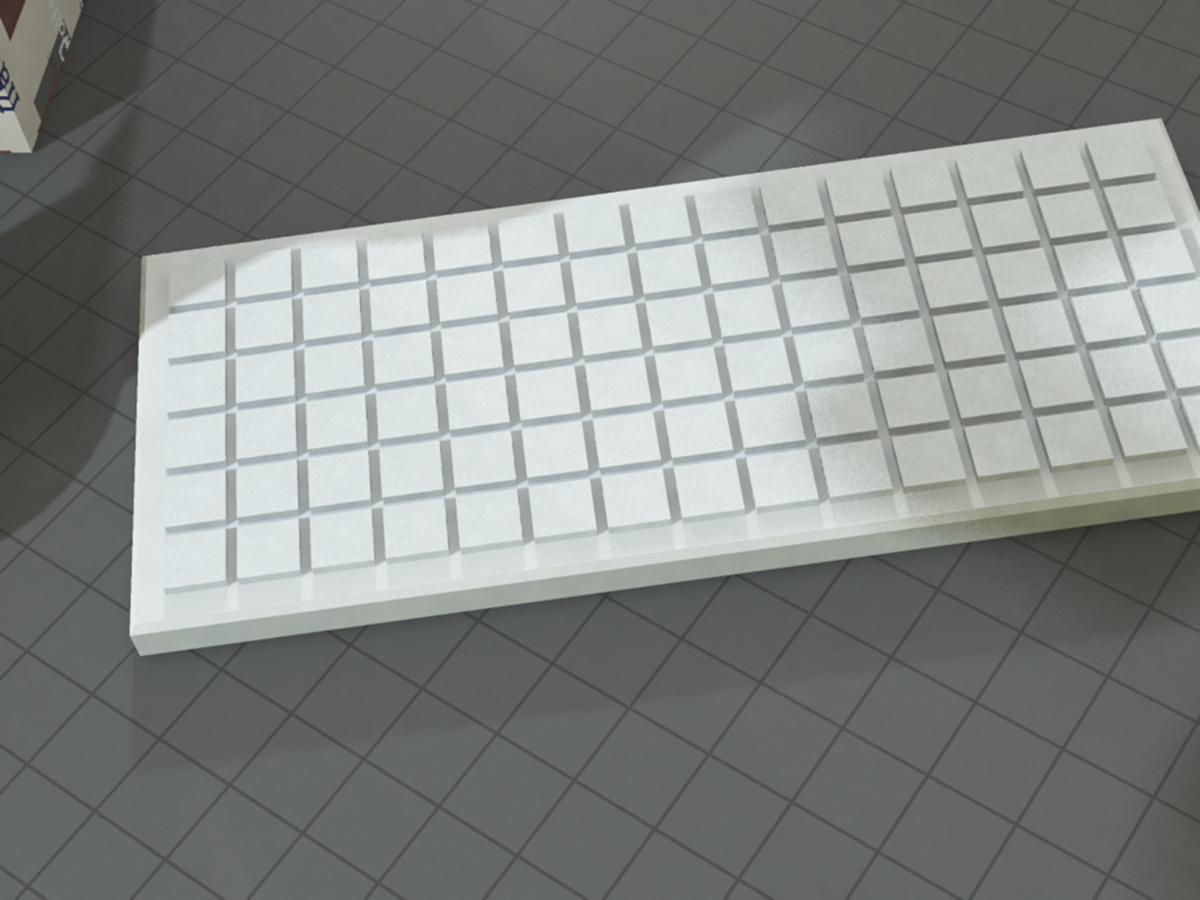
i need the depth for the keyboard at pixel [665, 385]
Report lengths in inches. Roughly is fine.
Roughly 21 inches

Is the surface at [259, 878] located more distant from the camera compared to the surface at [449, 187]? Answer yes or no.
No

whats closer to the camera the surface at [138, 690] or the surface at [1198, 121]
The surface at [138, 690]

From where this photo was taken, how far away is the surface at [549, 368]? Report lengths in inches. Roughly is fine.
Roughly 21 inches

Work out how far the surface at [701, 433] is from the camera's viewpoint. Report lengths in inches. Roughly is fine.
Roughly 20 inches

